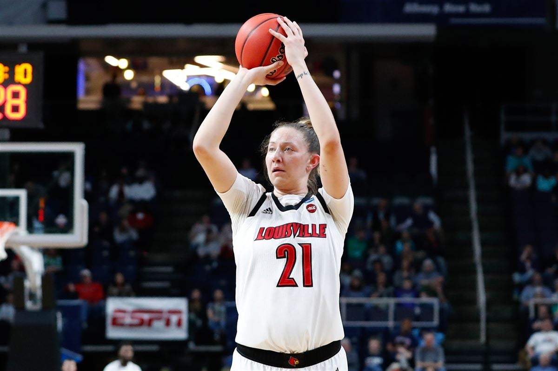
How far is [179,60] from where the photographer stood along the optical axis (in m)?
19.8

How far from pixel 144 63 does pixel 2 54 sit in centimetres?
1250

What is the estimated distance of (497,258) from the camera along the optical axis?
16.3 meters

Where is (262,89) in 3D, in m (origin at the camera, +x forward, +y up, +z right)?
(19.36, 2.07, -0.34)

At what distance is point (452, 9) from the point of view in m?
14.4

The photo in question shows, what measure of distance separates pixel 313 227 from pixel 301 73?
65cm

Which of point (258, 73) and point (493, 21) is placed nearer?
point (258, 73)

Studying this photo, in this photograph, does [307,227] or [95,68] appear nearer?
[307,227]

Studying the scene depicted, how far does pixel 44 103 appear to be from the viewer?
18.3 metres

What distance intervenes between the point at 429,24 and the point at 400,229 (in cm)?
345

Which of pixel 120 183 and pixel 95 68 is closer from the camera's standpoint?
pixel 120 183

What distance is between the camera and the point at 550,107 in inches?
744

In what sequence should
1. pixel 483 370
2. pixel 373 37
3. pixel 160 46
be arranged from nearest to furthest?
pixel 483 370
pixel 373 37
pixel 160 46

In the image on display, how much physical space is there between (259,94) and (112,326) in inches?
310

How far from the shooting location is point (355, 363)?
12148mm

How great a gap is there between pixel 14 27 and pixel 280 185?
1233 cm

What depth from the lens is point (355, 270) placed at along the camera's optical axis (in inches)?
554

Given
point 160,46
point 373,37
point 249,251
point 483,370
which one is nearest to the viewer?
point 249,251

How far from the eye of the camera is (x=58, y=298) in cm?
1385

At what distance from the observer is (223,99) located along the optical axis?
3730 mm

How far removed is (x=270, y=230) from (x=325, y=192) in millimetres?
301

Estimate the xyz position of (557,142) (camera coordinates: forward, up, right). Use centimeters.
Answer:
(1770, 85, 546)

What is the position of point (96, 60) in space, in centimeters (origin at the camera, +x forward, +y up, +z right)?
(2033, 283, -411)
